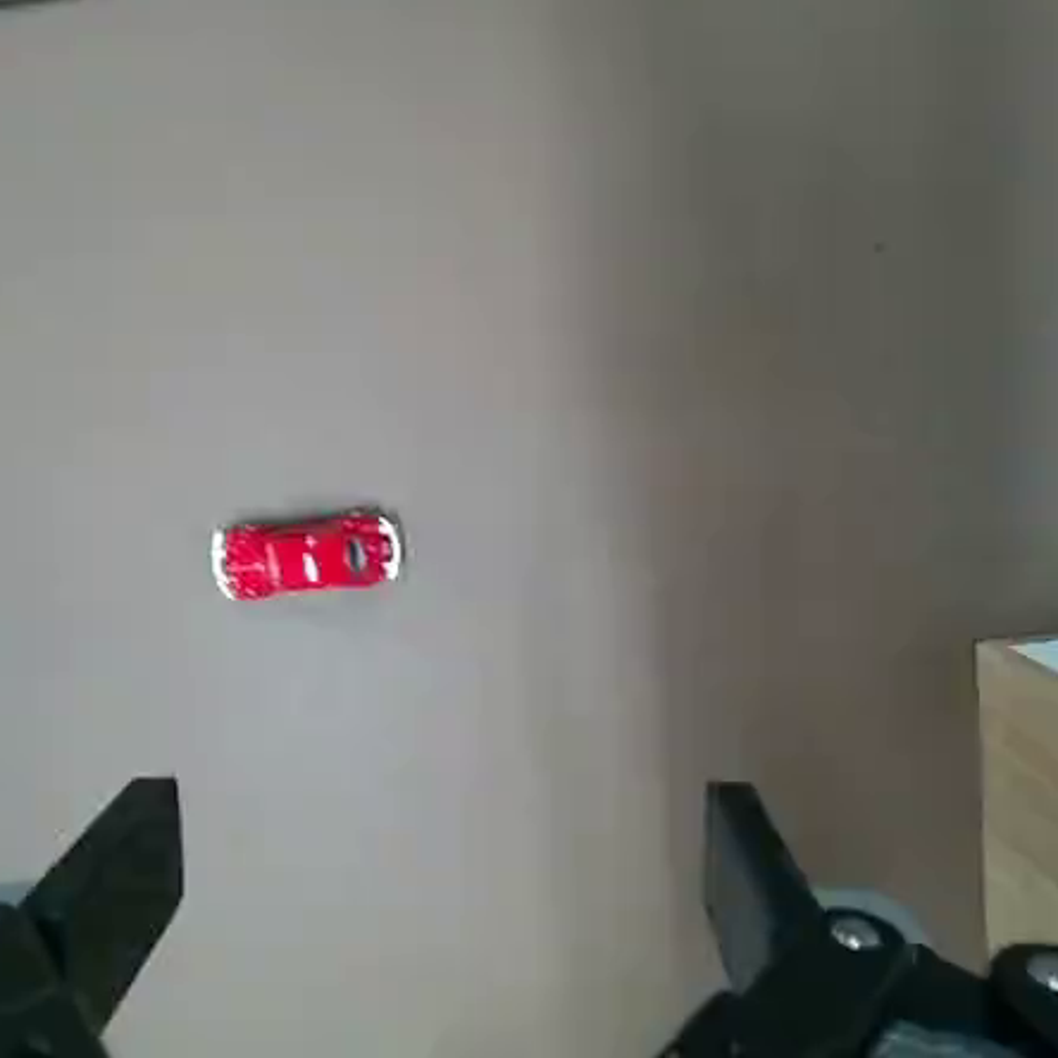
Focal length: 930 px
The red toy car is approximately 4.2 centimeters in width.
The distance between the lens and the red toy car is 57.4 centimeters.
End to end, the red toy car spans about 12.0 centimeters.
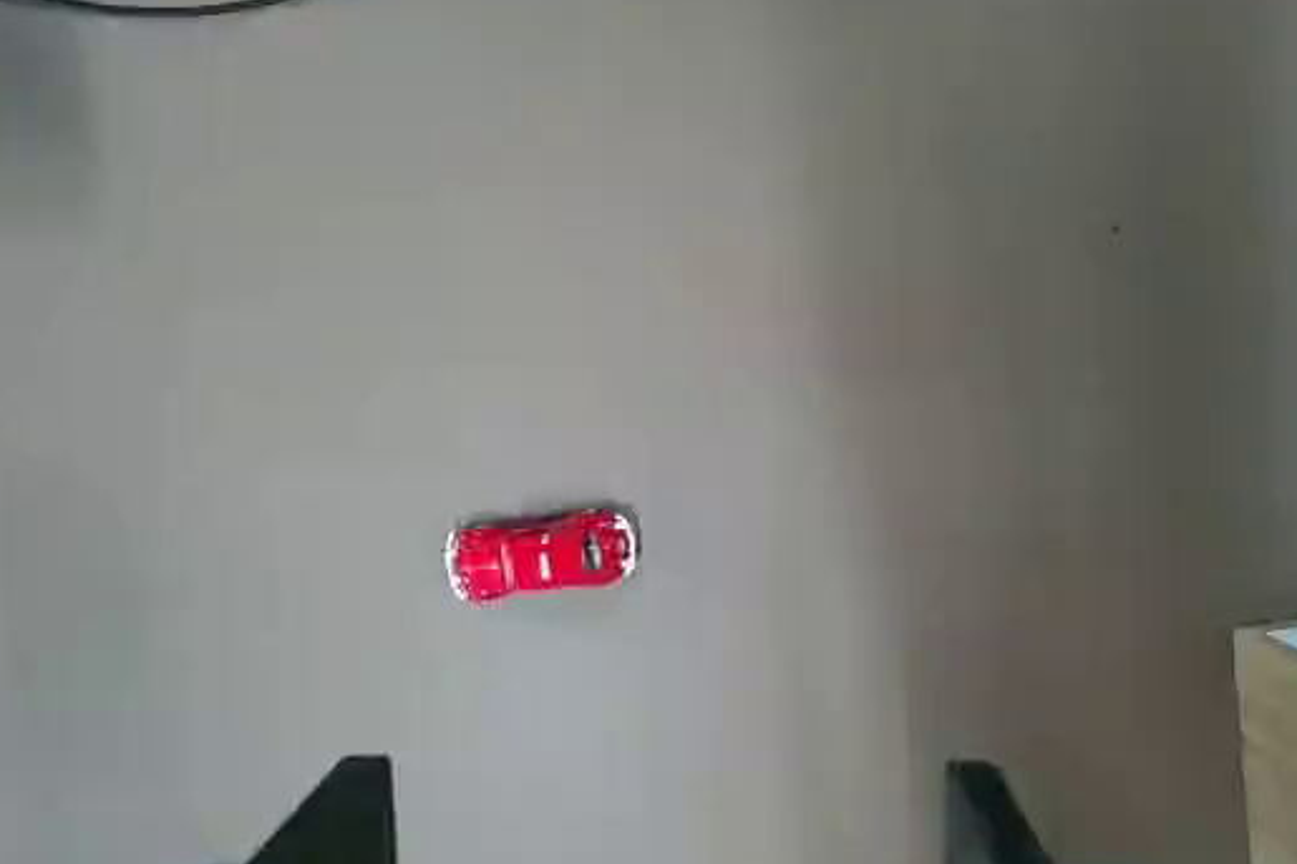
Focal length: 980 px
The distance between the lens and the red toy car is 59.5 centimeters.
